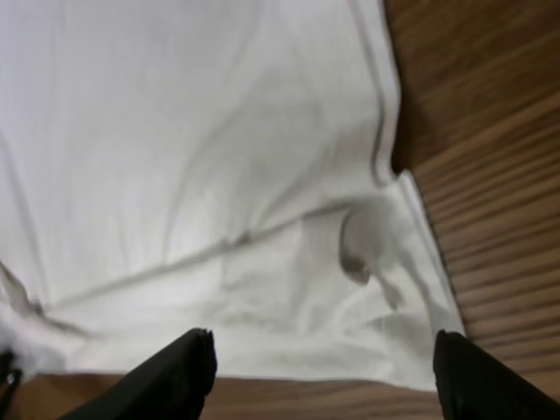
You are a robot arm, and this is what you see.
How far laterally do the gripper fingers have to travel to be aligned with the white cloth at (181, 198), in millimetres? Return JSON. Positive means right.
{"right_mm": -85}
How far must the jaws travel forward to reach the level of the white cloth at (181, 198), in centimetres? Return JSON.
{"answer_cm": 13.1}
